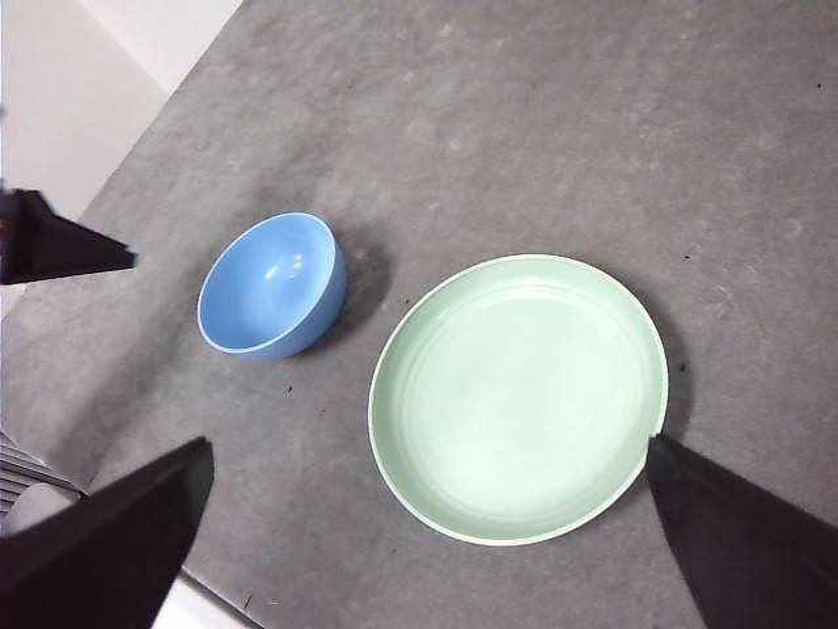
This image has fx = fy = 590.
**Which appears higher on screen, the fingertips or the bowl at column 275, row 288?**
the bowl at column 275, row 288

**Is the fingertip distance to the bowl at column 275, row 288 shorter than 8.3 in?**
no

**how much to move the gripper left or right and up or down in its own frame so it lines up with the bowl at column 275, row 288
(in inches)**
5.5 left, then 4.1 down

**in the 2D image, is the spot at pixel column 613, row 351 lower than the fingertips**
no

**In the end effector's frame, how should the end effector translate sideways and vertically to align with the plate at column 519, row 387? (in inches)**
2.4 right, then 4.7 down

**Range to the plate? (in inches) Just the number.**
15.8

